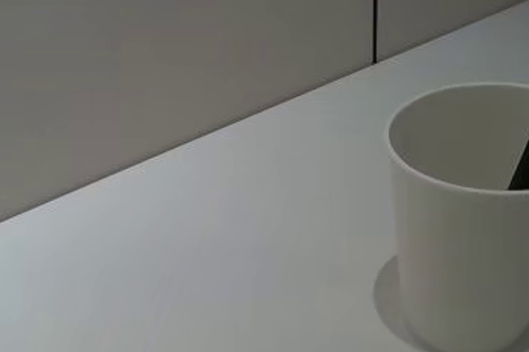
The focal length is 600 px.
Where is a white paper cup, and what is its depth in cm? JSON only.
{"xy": [480, 246], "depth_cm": 24.2}
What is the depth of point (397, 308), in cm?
32.8
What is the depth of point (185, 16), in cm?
43.4
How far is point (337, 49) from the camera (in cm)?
52.3
